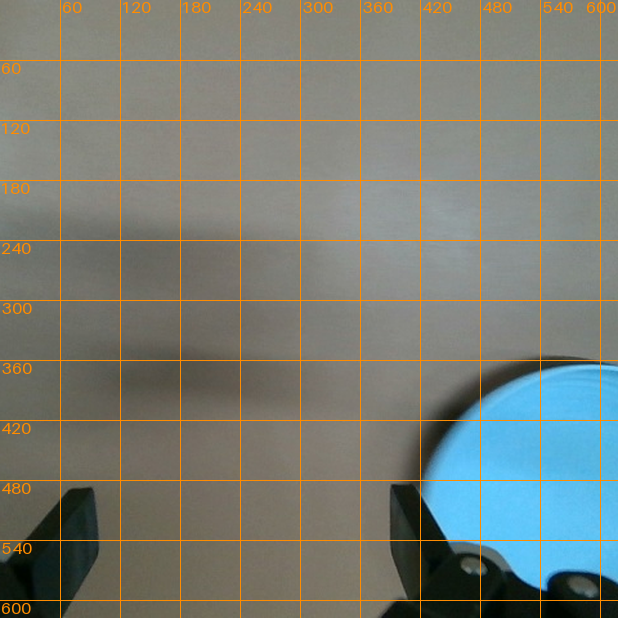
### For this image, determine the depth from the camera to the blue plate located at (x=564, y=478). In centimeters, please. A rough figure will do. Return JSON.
{"value_cm": 33}

